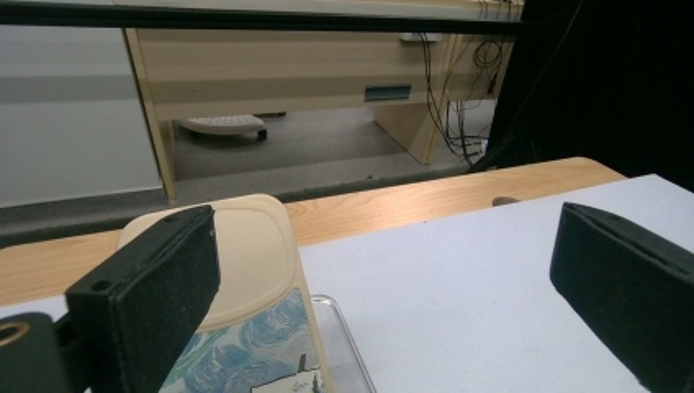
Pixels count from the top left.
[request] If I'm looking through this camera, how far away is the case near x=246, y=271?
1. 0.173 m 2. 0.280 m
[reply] 1.
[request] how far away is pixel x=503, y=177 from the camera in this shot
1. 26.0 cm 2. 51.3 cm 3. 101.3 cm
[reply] 2.
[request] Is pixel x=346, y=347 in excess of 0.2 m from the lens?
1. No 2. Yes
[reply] 2.
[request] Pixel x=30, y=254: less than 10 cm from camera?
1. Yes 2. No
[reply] 2.
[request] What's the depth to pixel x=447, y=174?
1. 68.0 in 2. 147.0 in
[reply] 1.
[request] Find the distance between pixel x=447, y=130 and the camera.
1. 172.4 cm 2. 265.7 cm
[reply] 1.
